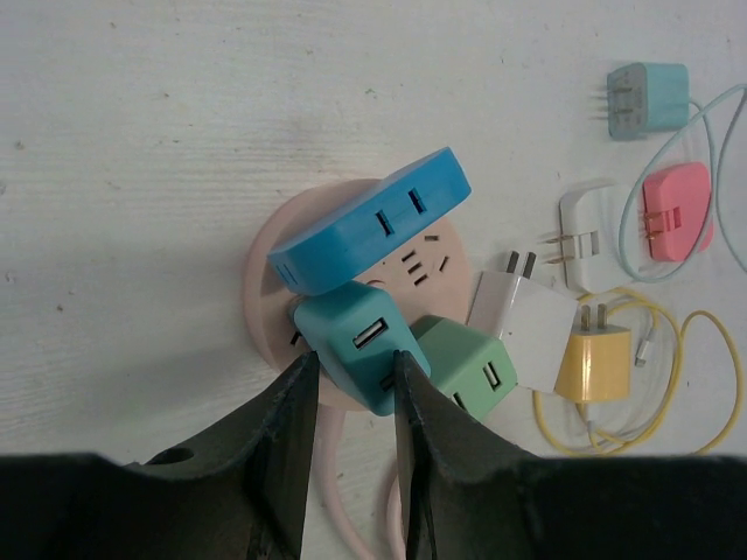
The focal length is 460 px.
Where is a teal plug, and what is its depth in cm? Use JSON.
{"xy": [647, 93], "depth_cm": 26.8}
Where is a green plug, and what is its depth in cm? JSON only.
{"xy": [473, 372], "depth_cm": 16.3}
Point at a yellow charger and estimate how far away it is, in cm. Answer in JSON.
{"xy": [595, 368], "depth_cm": 26.6}
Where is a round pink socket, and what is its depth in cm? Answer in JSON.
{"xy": [426, 277], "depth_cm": 20.3}
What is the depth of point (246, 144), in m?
0.189
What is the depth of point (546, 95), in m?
0.262
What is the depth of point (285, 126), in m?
0.195
